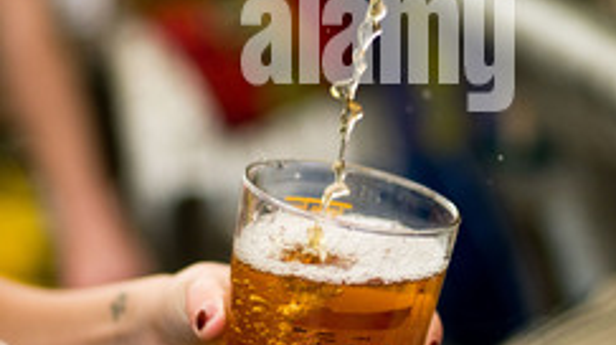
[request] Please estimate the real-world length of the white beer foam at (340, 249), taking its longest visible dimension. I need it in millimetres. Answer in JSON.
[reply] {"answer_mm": 74}
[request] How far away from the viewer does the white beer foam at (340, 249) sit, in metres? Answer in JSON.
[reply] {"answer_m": 0.724}
